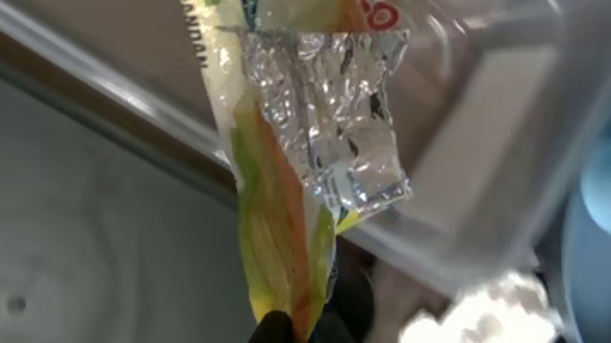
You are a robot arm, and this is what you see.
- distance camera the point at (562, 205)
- 261mm
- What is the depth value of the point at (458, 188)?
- 238mm
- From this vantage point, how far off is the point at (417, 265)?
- 183mm
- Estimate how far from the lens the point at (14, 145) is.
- 236mm
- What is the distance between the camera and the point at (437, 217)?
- 238mm
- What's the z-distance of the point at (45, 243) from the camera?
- 243mm
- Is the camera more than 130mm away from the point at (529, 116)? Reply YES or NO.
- YES
